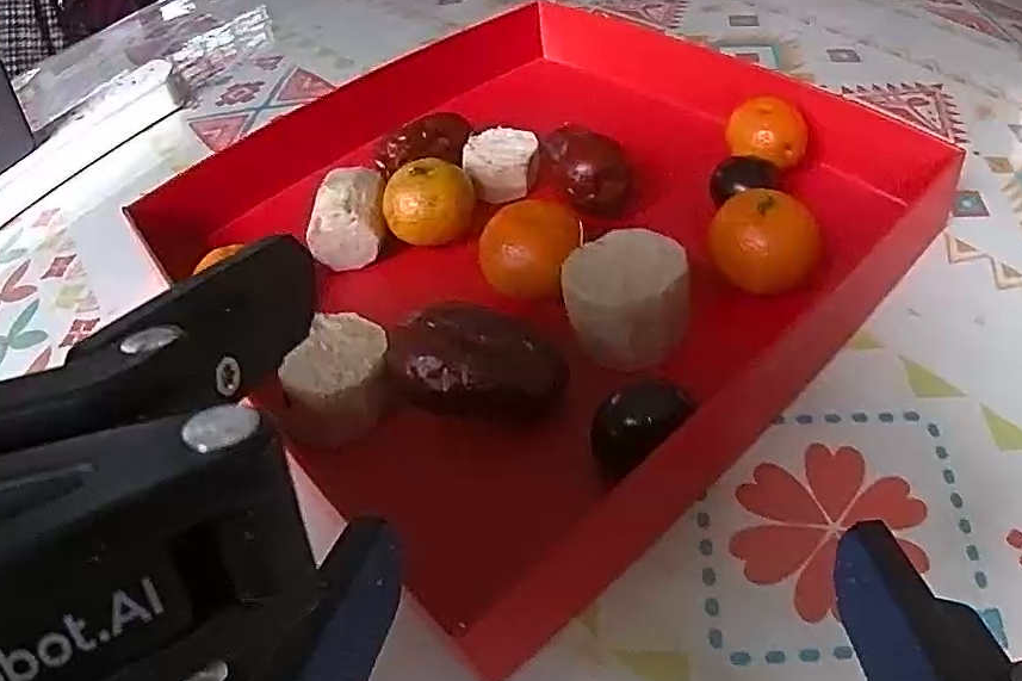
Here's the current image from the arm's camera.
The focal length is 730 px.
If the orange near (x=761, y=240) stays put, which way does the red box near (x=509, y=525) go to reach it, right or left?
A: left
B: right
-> B
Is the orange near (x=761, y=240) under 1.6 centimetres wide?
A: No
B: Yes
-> A
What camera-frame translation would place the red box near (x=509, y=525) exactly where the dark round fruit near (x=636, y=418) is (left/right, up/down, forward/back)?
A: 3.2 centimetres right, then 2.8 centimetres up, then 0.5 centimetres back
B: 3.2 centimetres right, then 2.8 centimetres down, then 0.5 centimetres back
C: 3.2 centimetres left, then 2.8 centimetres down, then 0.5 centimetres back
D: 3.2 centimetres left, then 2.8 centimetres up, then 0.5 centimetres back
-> A
